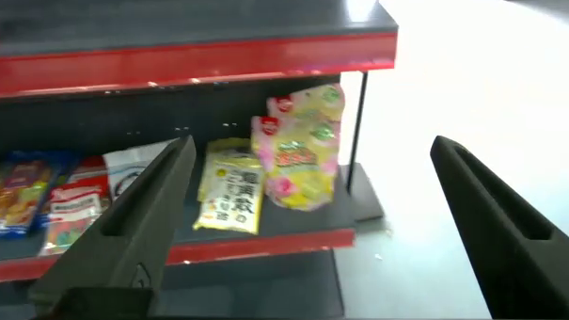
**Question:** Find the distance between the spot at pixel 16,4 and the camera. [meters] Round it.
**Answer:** 0.46

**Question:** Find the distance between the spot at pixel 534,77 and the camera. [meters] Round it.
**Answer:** 1.80

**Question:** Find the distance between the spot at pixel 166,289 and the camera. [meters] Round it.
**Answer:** 0.98

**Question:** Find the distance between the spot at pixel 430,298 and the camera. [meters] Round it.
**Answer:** 1.03

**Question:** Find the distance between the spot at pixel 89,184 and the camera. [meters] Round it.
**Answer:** 0.69

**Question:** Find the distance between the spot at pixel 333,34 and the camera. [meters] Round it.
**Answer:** 0.33

